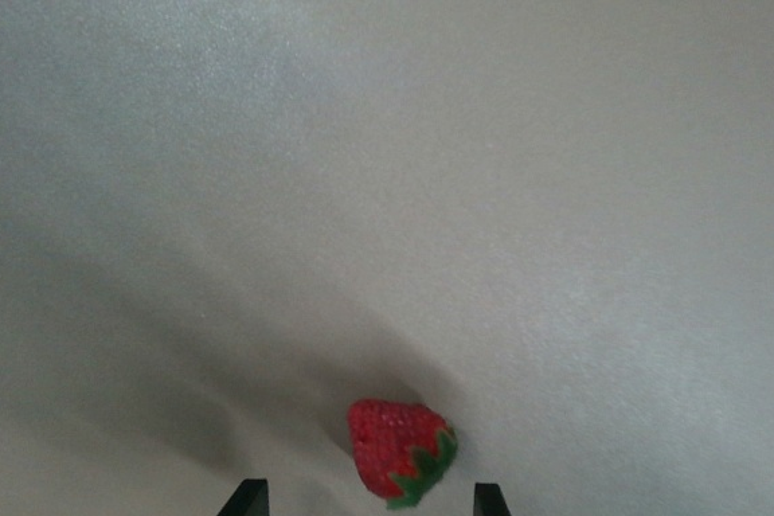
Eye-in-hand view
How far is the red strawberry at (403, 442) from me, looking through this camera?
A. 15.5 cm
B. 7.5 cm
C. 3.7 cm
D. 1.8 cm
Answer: A
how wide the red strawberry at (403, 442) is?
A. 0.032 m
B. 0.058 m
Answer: A
